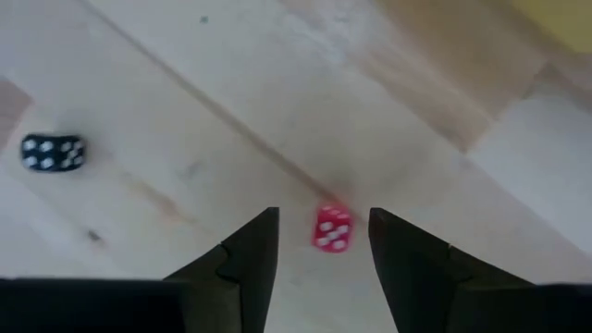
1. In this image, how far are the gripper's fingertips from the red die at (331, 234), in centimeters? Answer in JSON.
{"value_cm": 1.6}
